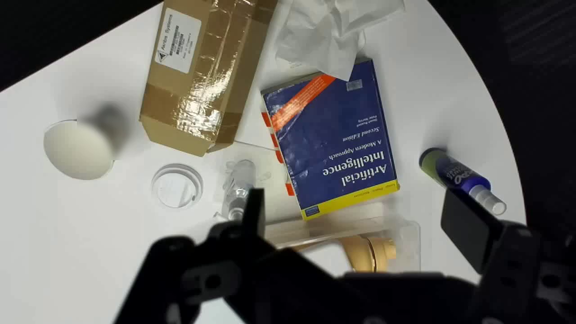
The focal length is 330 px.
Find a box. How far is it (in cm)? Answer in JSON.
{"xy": [207, 67], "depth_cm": 48.0}
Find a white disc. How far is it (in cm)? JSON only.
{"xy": [177, 185], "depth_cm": 58.6}
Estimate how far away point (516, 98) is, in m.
1.48
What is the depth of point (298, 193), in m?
0.58
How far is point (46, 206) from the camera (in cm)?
59.9
